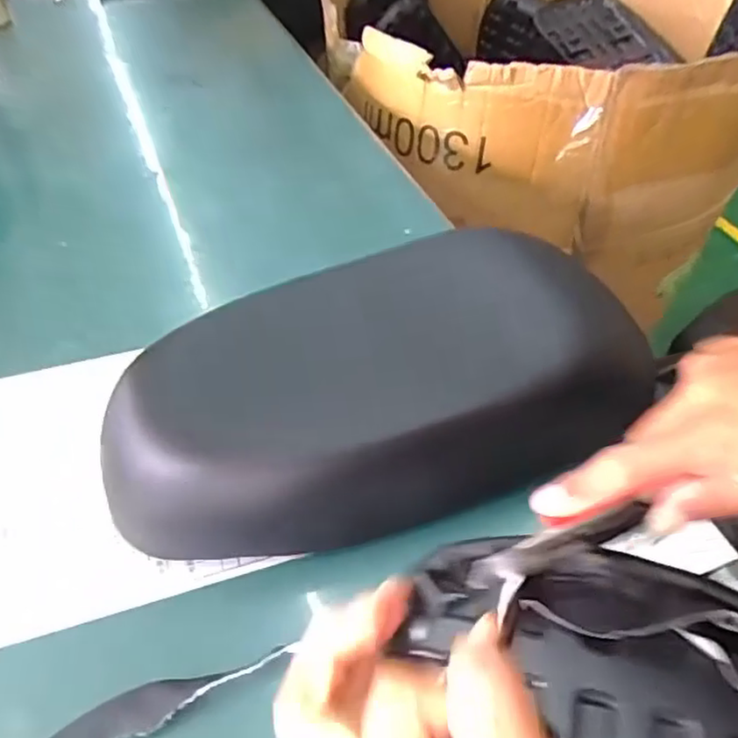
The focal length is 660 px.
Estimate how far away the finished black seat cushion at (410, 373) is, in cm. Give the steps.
Endpoints: (104, 484), (633, 317)
Actual span ~ 36.5 cm
Span in the image = sqrt((633 - 104)**2 + (484 - 317)**2) = 555 px
Depth = focal length * actual span / span in the image = 660 * 36.5 / 555 = 43.4 cm
